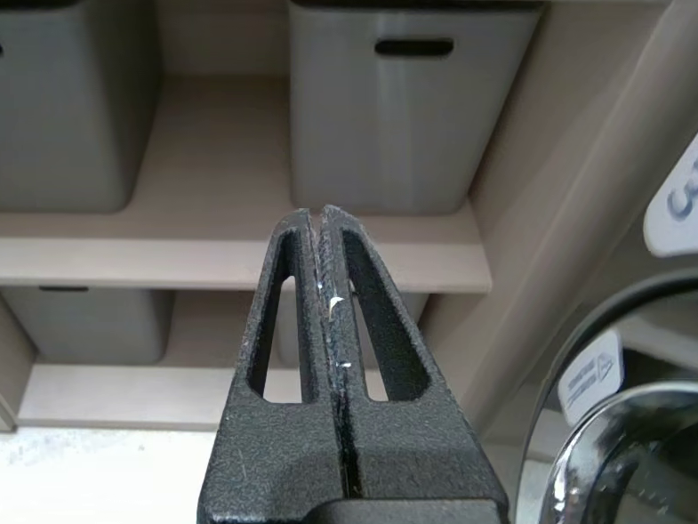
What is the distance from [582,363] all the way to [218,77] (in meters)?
0.699

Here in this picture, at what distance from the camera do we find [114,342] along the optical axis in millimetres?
906

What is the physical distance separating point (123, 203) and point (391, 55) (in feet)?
1.234

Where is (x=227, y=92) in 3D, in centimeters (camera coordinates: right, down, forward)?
(-19.6, -27.1, 88.7)

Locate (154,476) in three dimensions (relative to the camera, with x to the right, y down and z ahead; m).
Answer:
(-0.318, 0.350, 0.901)

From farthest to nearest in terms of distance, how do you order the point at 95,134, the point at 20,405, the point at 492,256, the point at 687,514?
the point at 20,405 → the point at 492,256 → the point at 95,134 → the point at 687,514

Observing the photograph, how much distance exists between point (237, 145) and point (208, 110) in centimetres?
9.7

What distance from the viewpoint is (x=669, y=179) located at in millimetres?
382

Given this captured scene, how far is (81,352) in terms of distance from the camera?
3.037ft

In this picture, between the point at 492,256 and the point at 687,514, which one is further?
the point at 492,256

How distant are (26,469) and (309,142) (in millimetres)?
716

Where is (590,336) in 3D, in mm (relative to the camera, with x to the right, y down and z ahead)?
(188, 59, 480)

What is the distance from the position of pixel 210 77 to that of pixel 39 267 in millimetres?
437

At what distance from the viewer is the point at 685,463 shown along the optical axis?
0.446 meters

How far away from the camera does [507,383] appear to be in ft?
2.384

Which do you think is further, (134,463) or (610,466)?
(134,463)

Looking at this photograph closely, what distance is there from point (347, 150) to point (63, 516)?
711mm

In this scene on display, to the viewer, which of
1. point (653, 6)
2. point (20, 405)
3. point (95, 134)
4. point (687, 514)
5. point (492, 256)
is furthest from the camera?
point (20, 405)

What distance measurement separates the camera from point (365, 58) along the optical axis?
54.5 centimetres

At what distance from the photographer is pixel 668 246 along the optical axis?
0.386 metres

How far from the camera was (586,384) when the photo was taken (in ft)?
1.544

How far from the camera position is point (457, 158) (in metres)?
0.660

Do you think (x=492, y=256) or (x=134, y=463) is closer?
(x=492, y=256)
